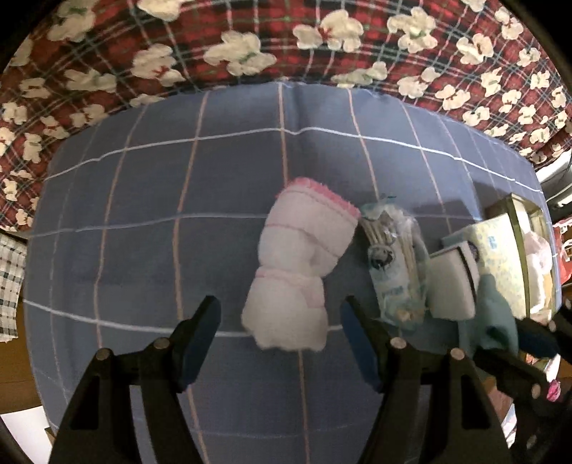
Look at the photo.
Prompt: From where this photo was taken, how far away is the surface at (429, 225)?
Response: 0.186 metres

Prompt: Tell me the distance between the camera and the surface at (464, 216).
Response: 0.194 metres

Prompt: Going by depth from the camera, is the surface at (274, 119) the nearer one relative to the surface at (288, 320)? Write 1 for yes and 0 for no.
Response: 0

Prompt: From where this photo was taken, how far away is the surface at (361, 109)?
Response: 0.219 metres

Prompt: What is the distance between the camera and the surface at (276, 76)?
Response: 0.211 metres

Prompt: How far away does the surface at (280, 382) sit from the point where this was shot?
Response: 0.141 metres

